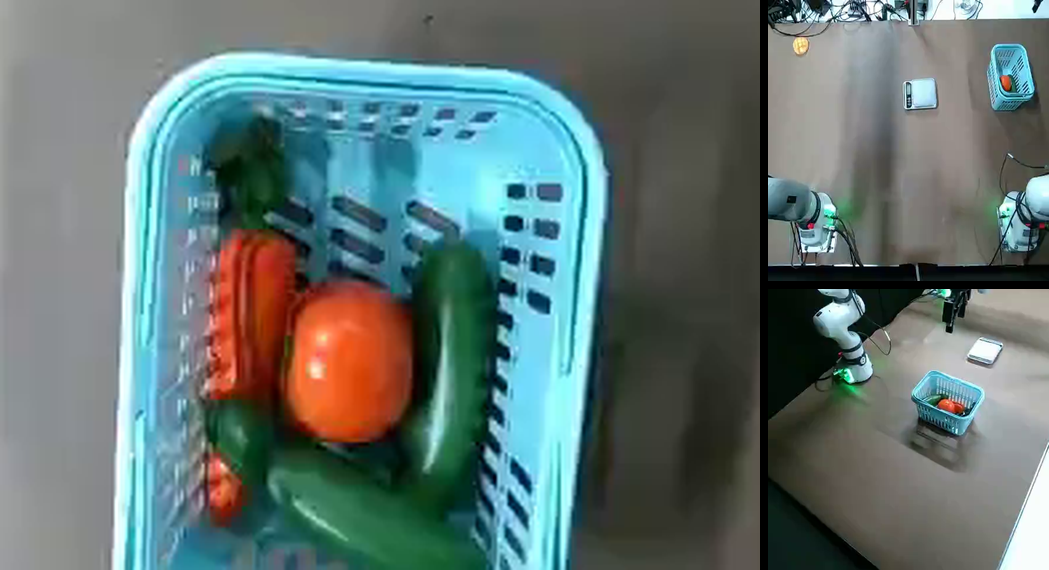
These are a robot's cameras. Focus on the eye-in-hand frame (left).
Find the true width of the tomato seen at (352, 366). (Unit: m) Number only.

0.064

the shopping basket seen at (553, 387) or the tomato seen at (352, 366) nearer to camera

shopping basket

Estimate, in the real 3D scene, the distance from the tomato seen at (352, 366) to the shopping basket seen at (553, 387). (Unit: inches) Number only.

4.4

